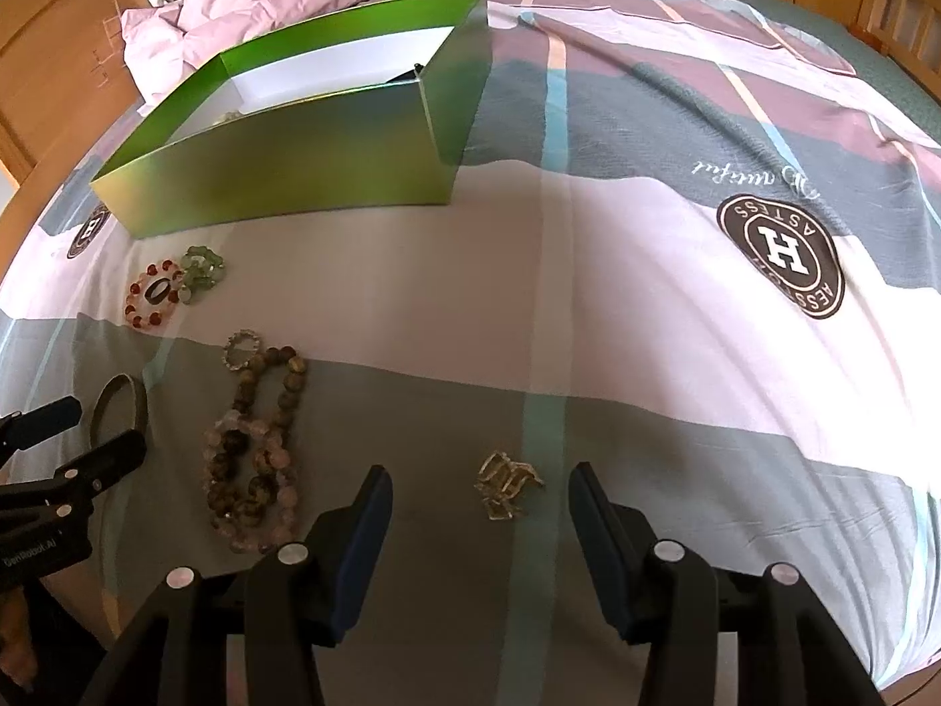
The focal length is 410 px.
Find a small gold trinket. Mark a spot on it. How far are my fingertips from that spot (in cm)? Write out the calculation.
Where the fingertips would meet: pixel (485, 483), depth ≈ 12.9 cm
Small gold trinket: pixel (502, 478), depth ≈ 13.7 cm
Ahead = object depth - fingertip depth = 13.7 - 12.9 = 0.8 cm
Right of the fingertips ≈ 0.6 cm
Down from the fingertips ≈ 0.0 cm
Straight-line distance = √(ahead² + right² + down²) = √(0.8² + 0.6² + 0.0²) = 1.0 cm
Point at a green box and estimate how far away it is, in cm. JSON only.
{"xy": [376, 140], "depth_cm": 16.4}
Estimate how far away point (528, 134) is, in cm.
22.0
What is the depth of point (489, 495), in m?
0.135
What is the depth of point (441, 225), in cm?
19.1
